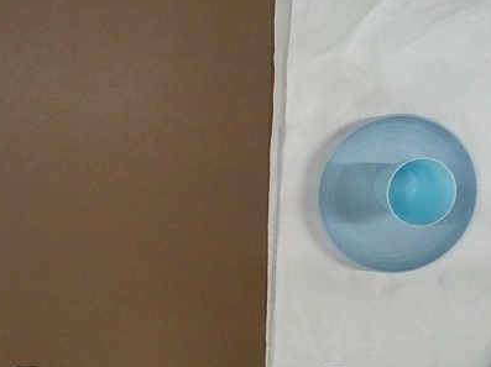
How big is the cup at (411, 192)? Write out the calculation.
Physical size ~ 9.6 cm
Edges: (374, 192), (456, 192)
Size in the image = 456 - 374 = 82 px
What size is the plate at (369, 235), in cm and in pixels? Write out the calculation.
Physical size ~ 19.7 cm
Edges: (398, 115), (398, 271)
Size in the image = 271 - 115 = 156 px
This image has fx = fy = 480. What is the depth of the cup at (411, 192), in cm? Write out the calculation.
Depth = focal length * physical size / size in the image = 480 * 9.6 / 82 = 56.2 cm
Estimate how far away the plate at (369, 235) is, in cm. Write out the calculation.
Depth = focal length * physical size / size in the image = 480 * 19.7 / 156 = 60.6 cm
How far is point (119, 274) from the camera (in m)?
0.640
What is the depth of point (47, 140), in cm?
61.6
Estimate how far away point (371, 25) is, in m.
0.582
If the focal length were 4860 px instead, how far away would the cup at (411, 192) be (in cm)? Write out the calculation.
Depth = focal length * physical size / size in the image = 4860 * 9.6 / 82 = 569.0 cm
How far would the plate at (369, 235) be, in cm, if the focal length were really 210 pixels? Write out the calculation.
Depth = focal length * physical size / size in the image = 210 * 19.7 / 156 = 26.5 cm
